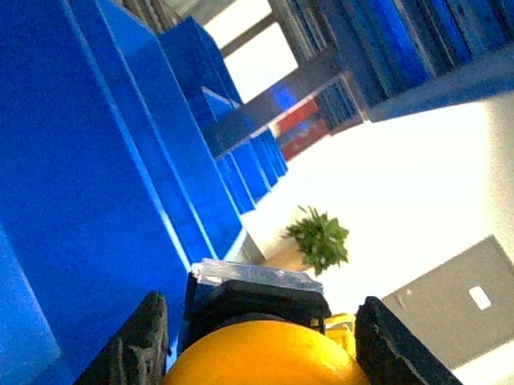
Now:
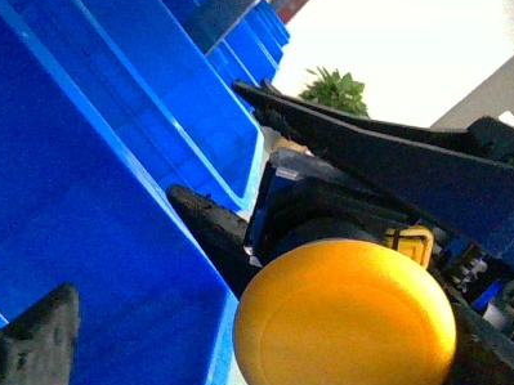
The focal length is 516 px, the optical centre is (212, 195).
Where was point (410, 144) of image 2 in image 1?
moved
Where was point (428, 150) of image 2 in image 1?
moved
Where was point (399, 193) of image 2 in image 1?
moved
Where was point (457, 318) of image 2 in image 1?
on the gripper
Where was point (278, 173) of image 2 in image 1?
moved
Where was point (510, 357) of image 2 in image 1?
on the gripper
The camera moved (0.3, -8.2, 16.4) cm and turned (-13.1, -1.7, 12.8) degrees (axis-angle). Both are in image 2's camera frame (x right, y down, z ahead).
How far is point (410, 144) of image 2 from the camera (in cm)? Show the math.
Match in image 1: it moved, so can't triangulate
Depth ≈ 14.1 cm
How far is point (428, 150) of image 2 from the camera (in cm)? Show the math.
Match in image 1: it moved, so can't triangulate
Depth ≈ 14.0 cm
